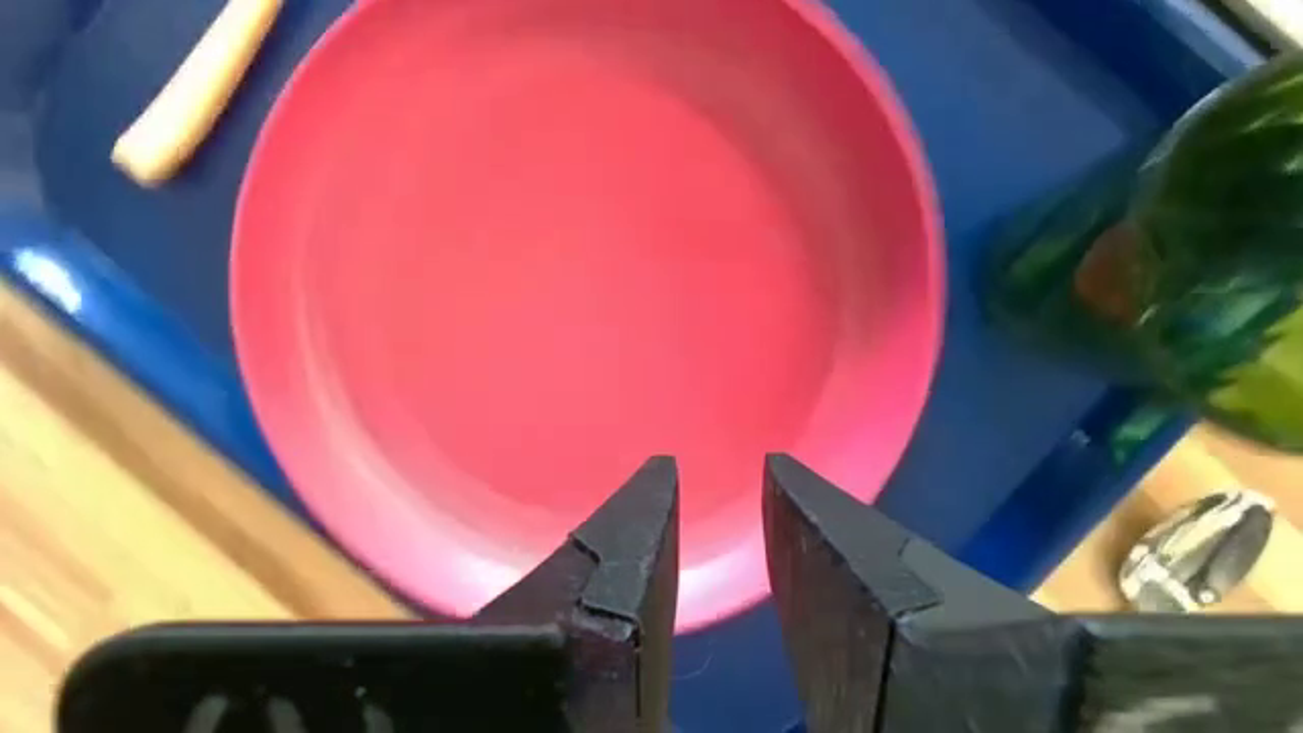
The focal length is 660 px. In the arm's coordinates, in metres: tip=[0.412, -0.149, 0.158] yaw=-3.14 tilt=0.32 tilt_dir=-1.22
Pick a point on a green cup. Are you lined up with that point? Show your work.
Green cup: pixel (1192, 245)
Going straight down, the gripper lands at: (735, 392)
Gap right in the picture ≈ 0.102 m
Gap up in the picture ≈ 0.045 m
Picture right, in the arm's axes = (cos(yaw), sin(yaw)) = (cos(-3.14), sin(-3.14)) = (-1.000, -0.002)
Picture up, in the arm's axes = (-sin(yaw), cos(yaw)) = (0.002, -1.000)
Move = gap right · picture right + gap up · picture up = 0.102 · (-1.000, -0.002) + 0.045 · (0.002, -1.000) = (-0.102, -0.045) m
New position = tip + move = (0.412, -0.149) + (-0.102, -0.045) = (0.310, -0.194) m
Length of the move = √((-0.102)² + (-0.045)²) = 0.111 m
Lined up (within 0.02 m)? 0.111 ≥ 0.02, so no
